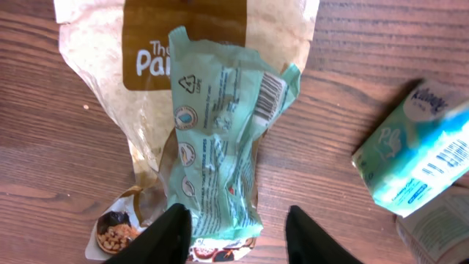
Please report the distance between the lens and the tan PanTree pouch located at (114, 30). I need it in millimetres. Roughly 129 millimetres.
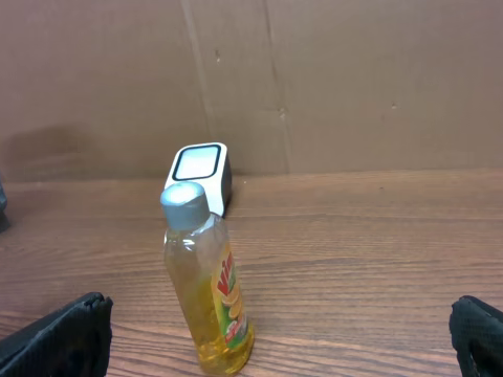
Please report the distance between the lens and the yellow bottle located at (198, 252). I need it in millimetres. Roughly 239 millimetres.
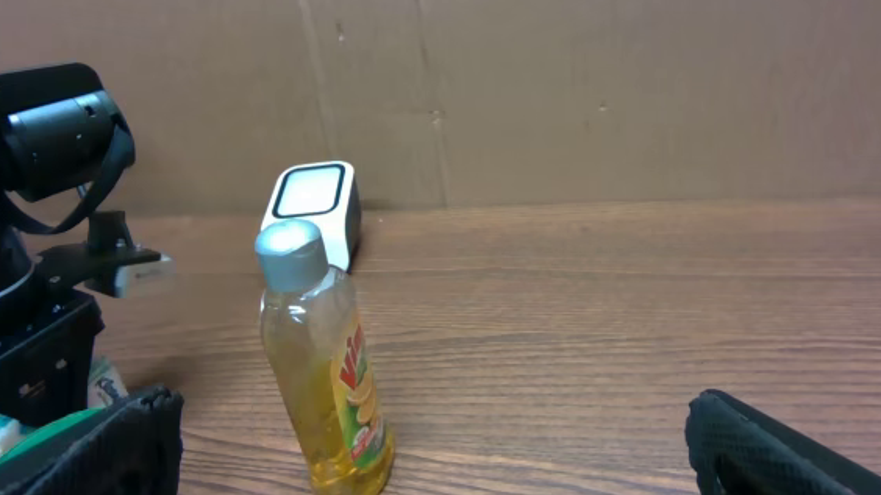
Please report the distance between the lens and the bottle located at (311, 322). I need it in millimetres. Roughly 242 millimetres.
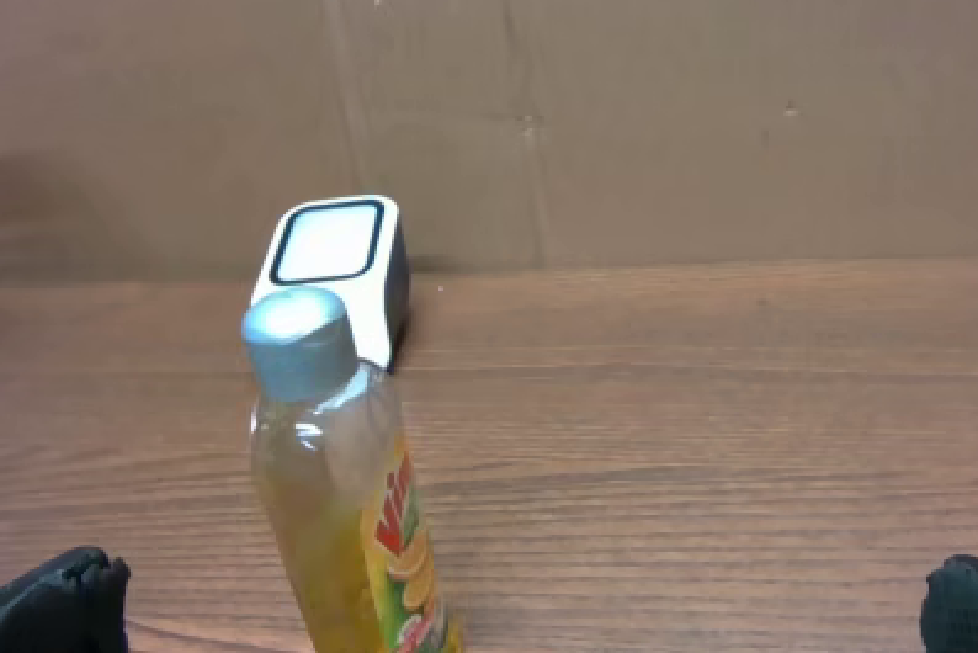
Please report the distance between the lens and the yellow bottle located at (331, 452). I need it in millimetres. Roughly 238 millimetres.
